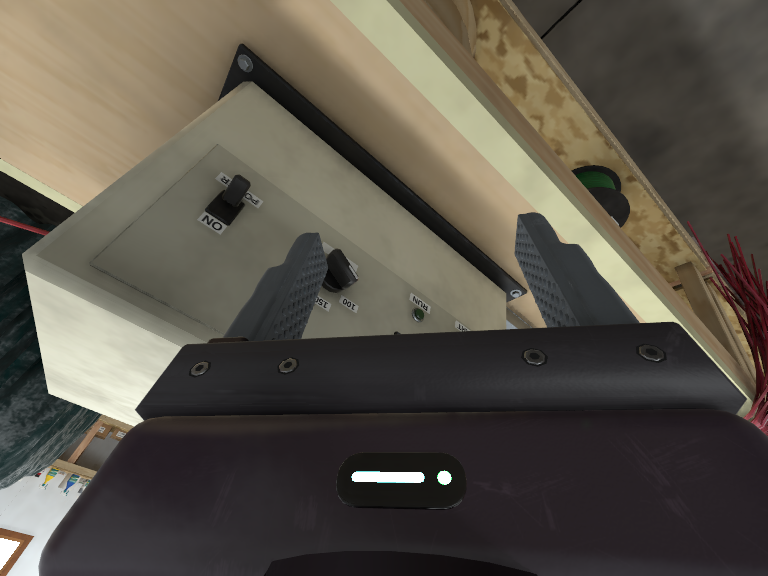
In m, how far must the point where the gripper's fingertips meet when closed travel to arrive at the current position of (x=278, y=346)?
0.096

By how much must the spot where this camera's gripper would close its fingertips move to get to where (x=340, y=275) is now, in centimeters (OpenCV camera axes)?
(-5.5, 0.9, 16.2)

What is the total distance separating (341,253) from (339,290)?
3.5 cm

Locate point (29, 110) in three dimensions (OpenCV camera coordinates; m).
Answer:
(-0.513, -0.257, 0.510)

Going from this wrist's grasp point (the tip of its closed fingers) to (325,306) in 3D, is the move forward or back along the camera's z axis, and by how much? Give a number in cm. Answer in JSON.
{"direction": "forward", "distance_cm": 16.0}

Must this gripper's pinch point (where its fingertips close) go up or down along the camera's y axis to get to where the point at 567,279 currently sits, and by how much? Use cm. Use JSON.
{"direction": "down", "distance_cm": 1.8}

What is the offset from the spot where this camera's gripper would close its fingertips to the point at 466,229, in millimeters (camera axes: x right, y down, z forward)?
(102, -62, 336)

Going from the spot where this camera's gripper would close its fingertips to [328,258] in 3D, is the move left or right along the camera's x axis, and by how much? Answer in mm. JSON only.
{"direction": "left", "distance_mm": 66}

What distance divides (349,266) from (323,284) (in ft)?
0.099

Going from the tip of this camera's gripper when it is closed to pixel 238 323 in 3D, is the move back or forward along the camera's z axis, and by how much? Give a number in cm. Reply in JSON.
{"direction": "back", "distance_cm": 5.0}

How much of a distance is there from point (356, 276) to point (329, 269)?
0.028 m

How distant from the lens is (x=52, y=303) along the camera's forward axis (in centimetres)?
23.8

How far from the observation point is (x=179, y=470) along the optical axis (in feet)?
0.191

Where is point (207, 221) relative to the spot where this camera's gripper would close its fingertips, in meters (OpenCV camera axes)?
(-0.157, -0.033, 0.123)

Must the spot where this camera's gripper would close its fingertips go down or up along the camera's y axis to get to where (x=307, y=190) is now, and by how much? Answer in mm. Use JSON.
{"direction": "up", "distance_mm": 83}

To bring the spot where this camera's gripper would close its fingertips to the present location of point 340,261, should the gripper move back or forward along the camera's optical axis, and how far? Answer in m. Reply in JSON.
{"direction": "forward", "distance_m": 0.157}

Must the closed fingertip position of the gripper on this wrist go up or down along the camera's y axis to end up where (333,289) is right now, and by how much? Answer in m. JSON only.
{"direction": "down", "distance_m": 0.022}

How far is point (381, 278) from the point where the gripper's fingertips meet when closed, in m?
0.225

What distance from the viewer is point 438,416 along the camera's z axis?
0.061 meters

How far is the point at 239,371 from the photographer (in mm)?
76
